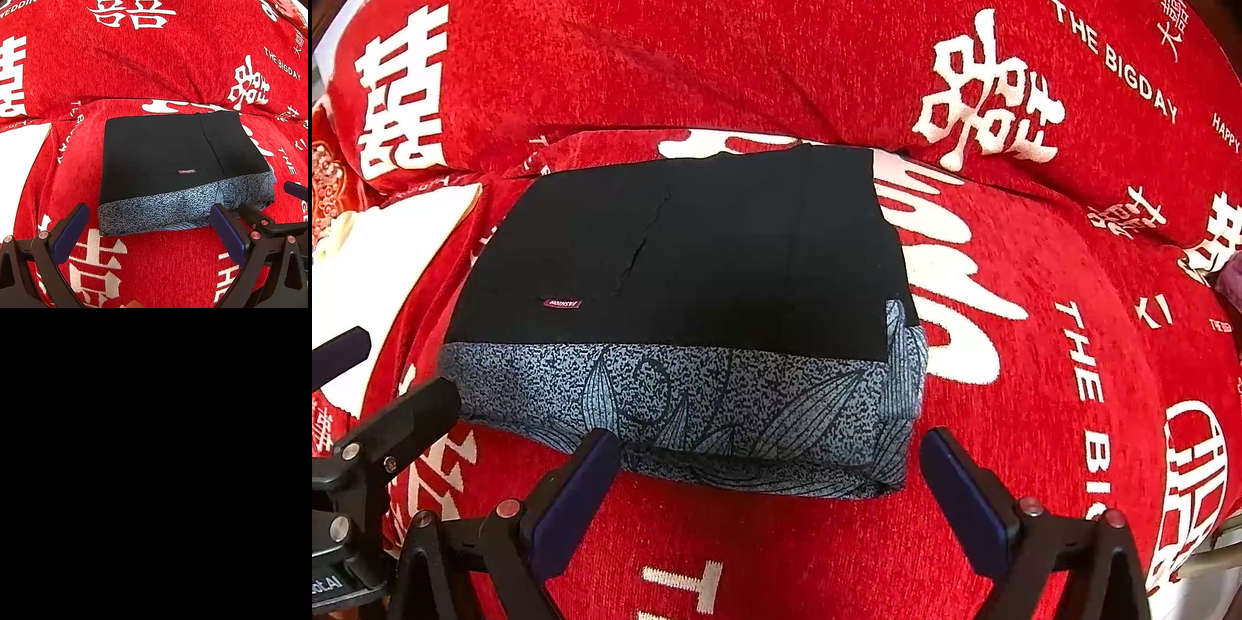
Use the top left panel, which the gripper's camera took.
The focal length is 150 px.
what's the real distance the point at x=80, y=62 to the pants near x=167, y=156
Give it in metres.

I get 0.334 metres.

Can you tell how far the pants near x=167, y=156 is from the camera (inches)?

Close to 7.6 inches.

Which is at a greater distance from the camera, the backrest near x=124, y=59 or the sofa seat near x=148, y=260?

The backrest is further.

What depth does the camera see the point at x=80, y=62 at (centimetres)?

Approximately 29.0 centimetres.

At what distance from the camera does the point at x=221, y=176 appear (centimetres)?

I'd estimate 17.0 centimetres.

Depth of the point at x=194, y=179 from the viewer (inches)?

It's 6.5 inches away.

